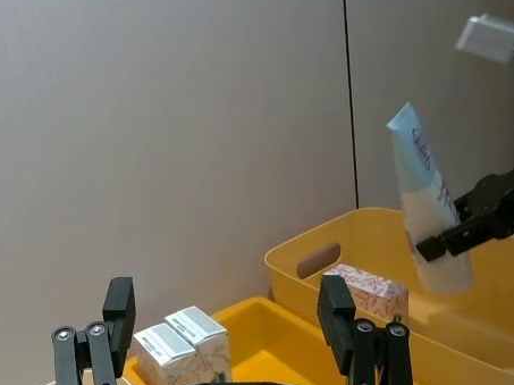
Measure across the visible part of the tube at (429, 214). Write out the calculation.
Real size: about 17.2 cm
Opposite edges: (402, 110), (450, 292)
Size in pixels = sqrt((450 - 402)^2 + (292 - 110)^2) = 188 px
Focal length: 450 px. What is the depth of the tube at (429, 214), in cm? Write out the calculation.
Depth = focal length * real size / size in pixels = 450 * 17.2 / 188 = 41.2 cm
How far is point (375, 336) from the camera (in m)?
0.153
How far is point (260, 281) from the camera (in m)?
0.540
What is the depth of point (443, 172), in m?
0.716
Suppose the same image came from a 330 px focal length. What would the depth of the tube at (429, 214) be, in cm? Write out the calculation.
Depth = focal length * real size / size in pixels = 330 * 17.2 / 188 = 30.2 cm
